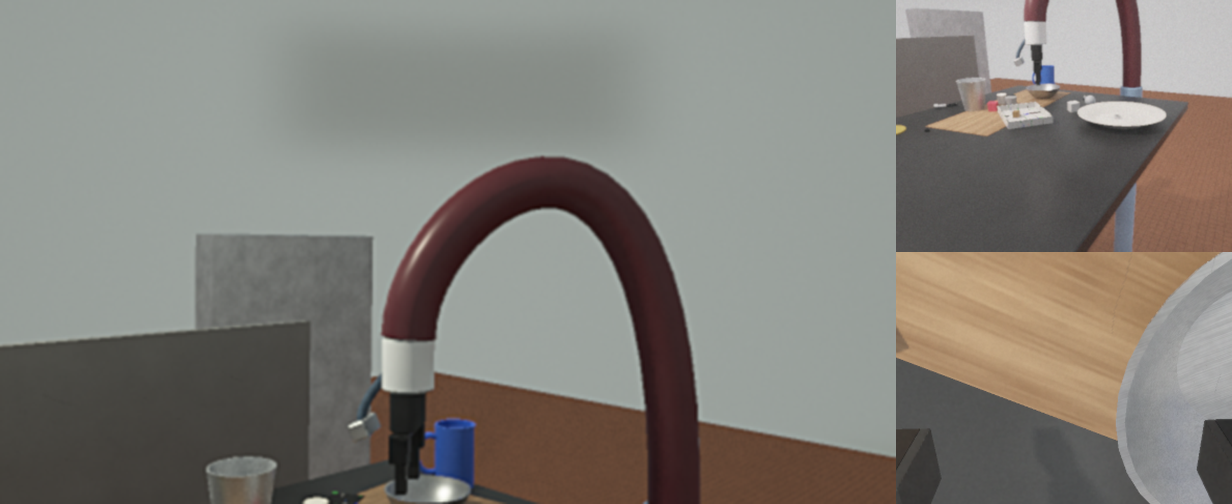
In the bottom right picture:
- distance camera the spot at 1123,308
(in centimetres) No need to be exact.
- 14 centimetres
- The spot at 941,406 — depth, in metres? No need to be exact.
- 0.17 metres
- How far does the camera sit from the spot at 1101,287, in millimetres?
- 134 millimetres
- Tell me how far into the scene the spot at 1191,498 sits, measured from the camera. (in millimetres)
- 146 millimetres
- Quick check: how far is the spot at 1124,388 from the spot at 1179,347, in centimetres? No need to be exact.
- 5 centimetres
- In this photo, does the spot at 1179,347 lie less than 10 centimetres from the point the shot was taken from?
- no
